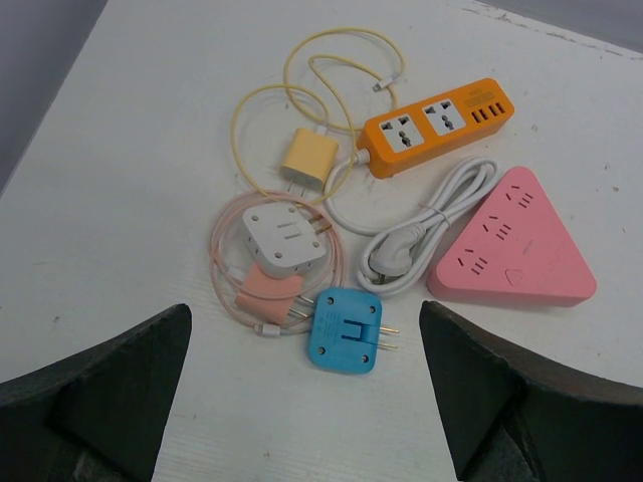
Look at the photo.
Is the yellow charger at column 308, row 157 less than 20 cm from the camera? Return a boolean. False
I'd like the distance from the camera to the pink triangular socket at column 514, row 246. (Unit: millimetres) It's 333 mm away.
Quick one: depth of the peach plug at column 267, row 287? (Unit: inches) It's about 11.9 in away.
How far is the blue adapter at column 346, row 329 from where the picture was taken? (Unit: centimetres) Roughly 31.1 cm.
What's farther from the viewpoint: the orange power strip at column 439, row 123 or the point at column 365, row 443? Looks like the orange power strip at column 439, row 123.
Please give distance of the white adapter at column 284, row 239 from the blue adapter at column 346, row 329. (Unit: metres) roughly 0.086 m
